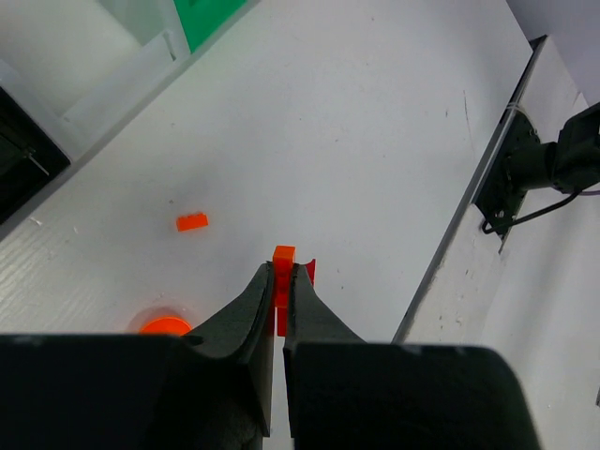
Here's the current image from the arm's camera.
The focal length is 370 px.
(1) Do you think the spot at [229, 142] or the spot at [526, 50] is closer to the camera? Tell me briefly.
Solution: The spot at [229, 142] is the nearer one.
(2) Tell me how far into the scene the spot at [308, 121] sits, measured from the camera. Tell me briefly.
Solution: 37.3 cm or so.
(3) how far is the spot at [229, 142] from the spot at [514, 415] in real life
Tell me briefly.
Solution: They're about 32.1 cm apart.
